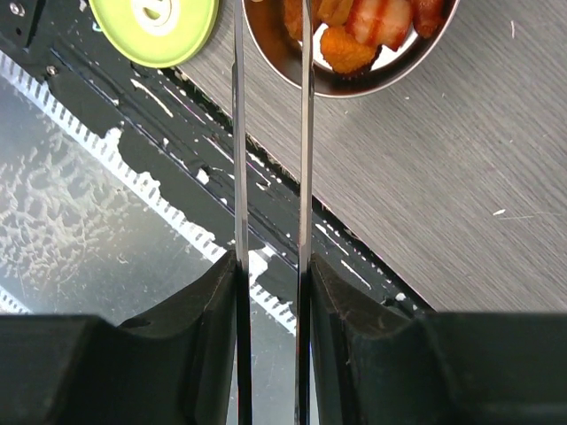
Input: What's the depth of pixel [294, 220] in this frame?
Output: around 321 millimeters
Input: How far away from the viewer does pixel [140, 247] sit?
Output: around 397 millimeters
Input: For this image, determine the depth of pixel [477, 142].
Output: around 245 millimeters
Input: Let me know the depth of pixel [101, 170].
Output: around 367 millimeters
